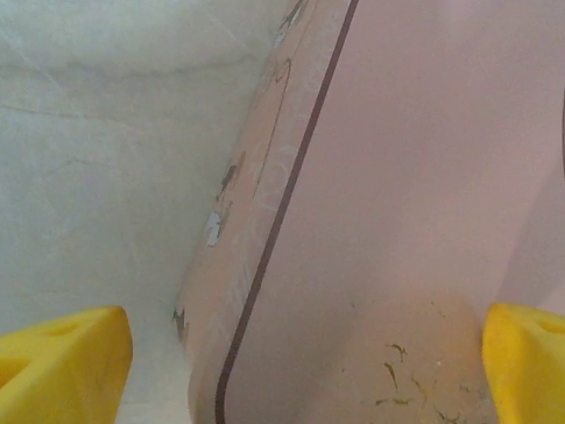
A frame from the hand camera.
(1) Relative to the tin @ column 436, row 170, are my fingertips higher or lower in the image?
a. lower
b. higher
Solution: a
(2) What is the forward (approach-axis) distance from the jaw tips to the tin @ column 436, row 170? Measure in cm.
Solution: 1.8 centimetres
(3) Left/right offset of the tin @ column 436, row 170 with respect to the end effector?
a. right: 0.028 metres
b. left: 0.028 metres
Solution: a
